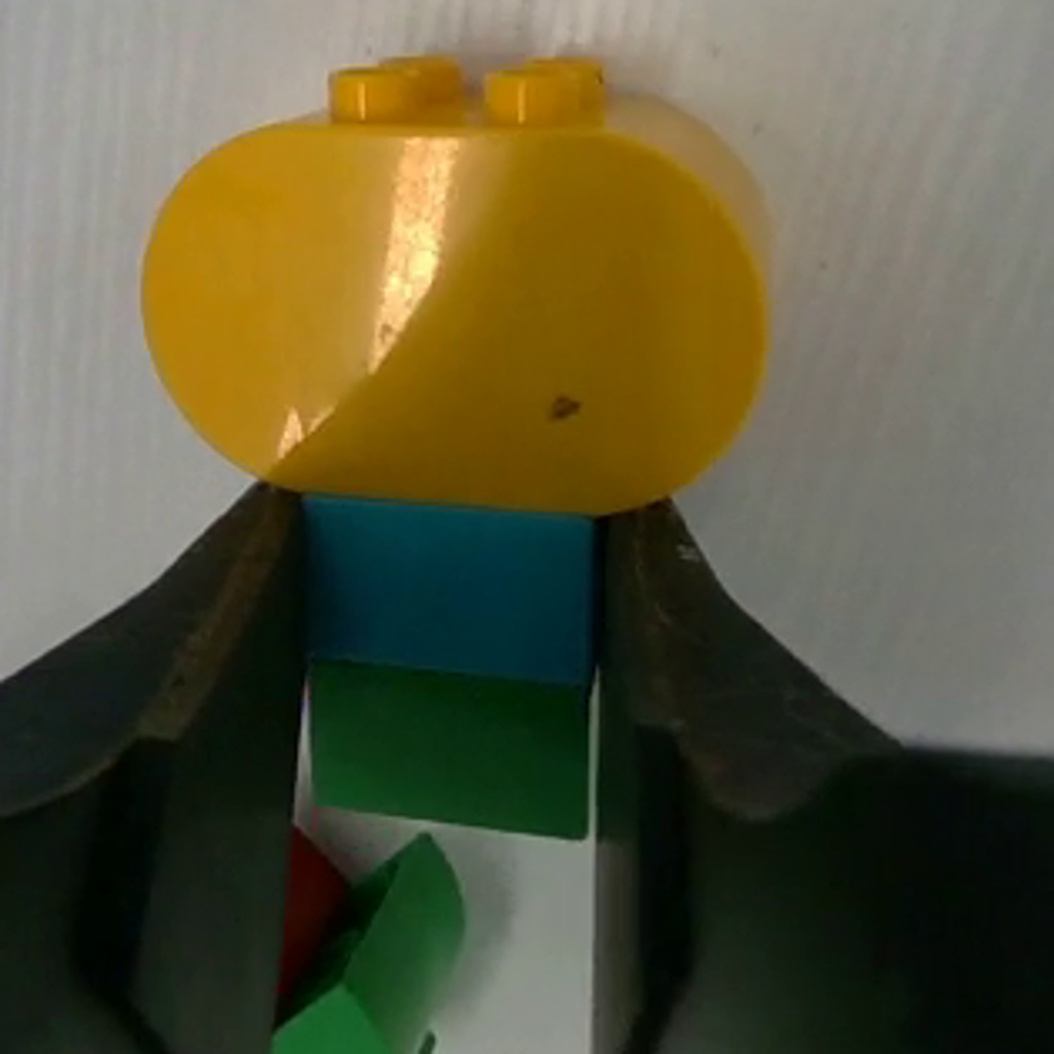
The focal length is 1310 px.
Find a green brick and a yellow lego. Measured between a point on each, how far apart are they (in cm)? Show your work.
Green brick: at (419, 744), depth ≈ 14.1 cm
Yellow lego: at (426, 292), depth ≈ 12.2 cm
Offset in the image plane ≈ 4.8 cm
Depth offset = 14.1 − 12.2 = 1.9 cm
Distance = √(offset in the image plane² + depth offset²) = √(4.8² + 1.9²) = 5.2 cm
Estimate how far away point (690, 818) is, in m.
0.067
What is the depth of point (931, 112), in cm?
13.9
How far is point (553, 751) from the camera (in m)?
0.139
